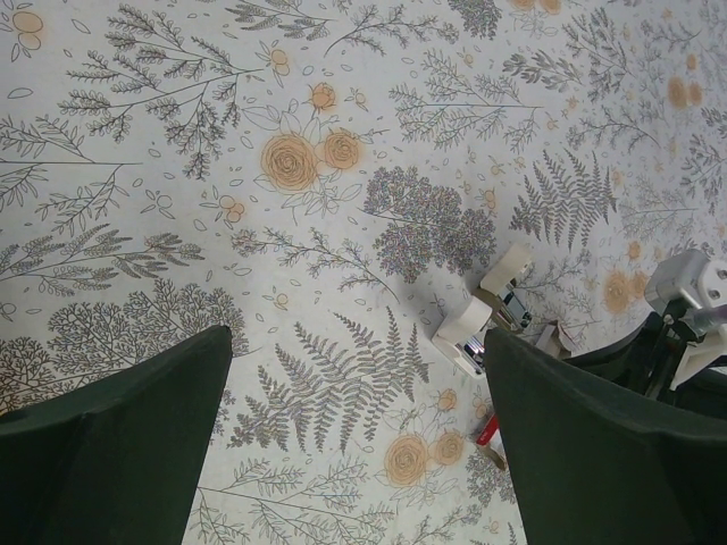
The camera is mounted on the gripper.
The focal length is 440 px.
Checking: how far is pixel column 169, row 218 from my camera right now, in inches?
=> 10.4 in
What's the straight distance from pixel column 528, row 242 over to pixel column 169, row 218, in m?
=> 0.300 m
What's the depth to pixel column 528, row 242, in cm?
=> 40.2 cm
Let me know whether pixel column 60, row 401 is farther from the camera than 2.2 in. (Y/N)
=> Y
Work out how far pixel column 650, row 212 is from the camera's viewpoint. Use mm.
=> 490 mm
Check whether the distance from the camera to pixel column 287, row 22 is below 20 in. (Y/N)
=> Y
